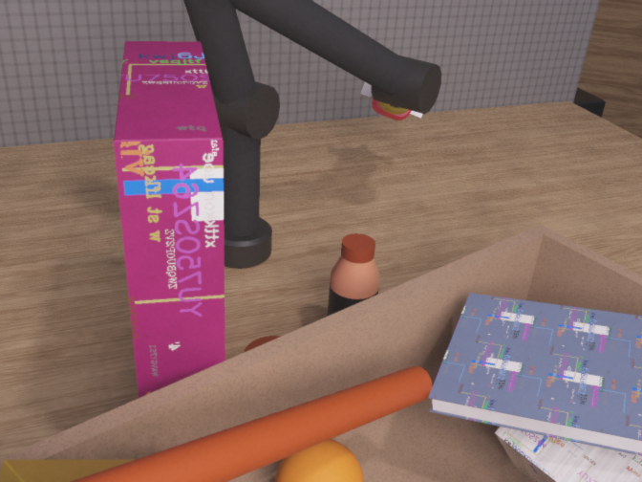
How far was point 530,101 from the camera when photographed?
4.327ft

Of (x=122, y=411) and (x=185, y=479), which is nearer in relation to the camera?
(x=185, y=479)

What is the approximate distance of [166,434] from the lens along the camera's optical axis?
1.404 feet

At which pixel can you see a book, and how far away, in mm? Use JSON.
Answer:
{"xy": [585, 378], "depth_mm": 465}

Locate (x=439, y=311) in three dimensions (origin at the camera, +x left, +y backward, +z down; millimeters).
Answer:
(-99, -571, 59)

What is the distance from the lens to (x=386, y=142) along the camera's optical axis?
43.56 inches

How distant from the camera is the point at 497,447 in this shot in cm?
55.7

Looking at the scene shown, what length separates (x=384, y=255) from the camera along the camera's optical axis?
0.81 m

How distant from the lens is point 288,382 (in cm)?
48.3

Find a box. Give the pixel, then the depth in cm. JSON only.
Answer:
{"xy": [171, 210], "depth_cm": 38.9}

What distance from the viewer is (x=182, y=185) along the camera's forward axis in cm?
38.3

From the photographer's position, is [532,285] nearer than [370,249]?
No

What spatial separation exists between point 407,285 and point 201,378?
0.611 feet

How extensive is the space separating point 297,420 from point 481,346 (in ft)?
0.60

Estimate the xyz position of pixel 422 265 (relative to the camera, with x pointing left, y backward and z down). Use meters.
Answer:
(-0.118, -0.794, 0.028)

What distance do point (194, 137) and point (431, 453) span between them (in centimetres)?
32.6

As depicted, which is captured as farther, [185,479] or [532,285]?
[532,285]

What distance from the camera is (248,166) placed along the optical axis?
2.353ft

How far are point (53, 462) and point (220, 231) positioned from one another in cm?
15.1
